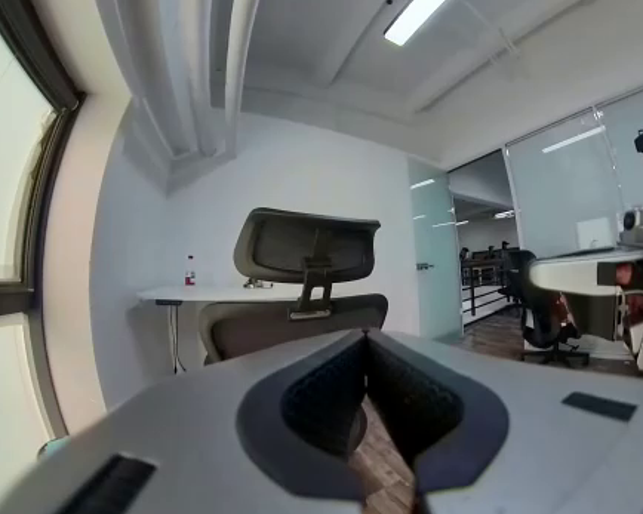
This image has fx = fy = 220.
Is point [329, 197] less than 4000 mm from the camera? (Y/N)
Y

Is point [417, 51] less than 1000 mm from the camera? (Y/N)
N

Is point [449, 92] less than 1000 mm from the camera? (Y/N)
N

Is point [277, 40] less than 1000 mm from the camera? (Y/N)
N

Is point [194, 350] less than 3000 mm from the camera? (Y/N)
Y

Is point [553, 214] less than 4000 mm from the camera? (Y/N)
Y

